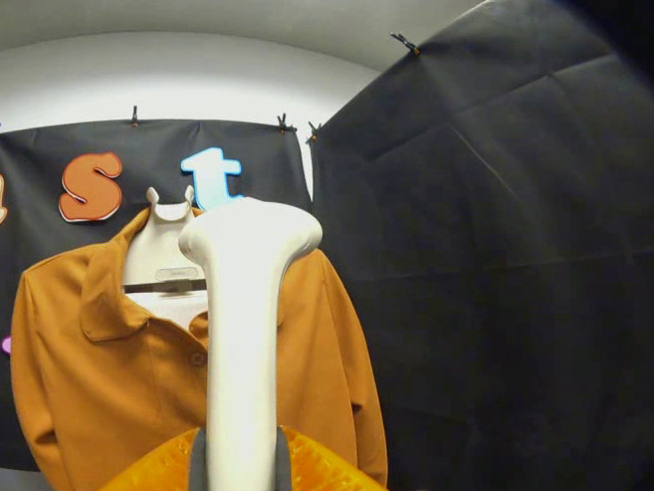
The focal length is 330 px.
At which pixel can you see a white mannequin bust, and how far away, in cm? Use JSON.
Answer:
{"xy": [162, 249], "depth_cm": 34.2}

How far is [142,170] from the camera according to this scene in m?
0.875

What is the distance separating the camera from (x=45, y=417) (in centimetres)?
19.5

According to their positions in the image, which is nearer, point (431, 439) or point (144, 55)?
point (431, 439)

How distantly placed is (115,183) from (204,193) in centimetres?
28.3

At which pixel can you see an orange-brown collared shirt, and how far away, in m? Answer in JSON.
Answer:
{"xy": [107, 373], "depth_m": 0.248}

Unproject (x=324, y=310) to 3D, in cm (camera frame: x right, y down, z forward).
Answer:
(-0.2, 9.1, 39.6)

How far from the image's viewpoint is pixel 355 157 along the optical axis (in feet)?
3.487

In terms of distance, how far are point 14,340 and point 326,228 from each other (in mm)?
1038

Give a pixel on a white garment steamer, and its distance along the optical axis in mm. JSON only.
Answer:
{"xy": [243, 354], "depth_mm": 119}

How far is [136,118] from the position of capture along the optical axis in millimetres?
934

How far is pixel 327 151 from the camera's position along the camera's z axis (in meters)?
1.216

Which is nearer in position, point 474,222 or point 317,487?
point 317,487

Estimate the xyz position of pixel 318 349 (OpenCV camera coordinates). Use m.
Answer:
(-0.007, 0.139, 0.367)

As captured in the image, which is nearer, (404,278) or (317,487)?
(317,487)

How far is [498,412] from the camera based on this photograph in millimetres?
515

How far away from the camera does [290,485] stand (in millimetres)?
74

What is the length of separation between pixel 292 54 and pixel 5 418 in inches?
92.43

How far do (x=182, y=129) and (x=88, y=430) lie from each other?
3.607 feet

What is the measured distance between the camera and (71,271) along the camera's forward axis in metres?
0.277
